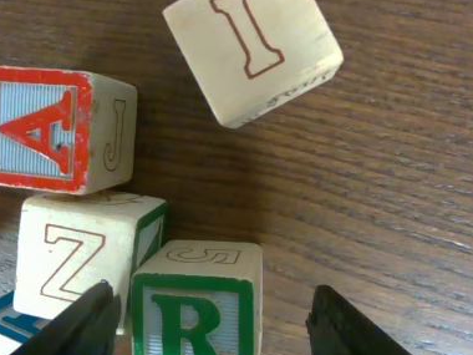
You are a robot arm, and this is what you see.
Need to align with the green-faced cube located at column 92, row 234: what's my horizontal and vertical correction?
left 2.9 cm, then up 1.3 cm
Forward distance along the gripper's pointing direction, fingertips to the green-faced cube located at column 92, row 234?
0.9 cm
